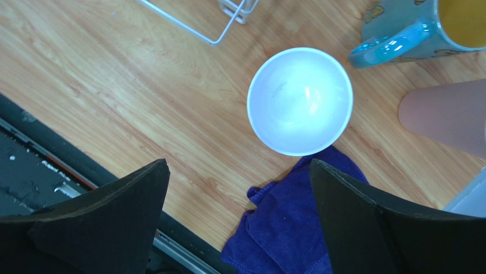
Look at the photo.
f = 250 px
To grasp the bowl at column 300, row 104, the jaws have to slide right.
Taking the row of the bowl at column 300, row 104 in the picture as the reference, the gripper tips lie below it.
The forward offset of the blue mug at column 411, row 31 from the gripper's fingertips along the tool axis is 12.5 cm.
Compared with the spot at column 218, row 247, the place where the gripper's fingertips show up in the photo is higher.
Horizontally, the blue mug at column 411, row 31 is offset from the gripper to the right.
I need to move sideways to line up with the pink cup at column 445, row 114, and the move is 21.4 cm right.
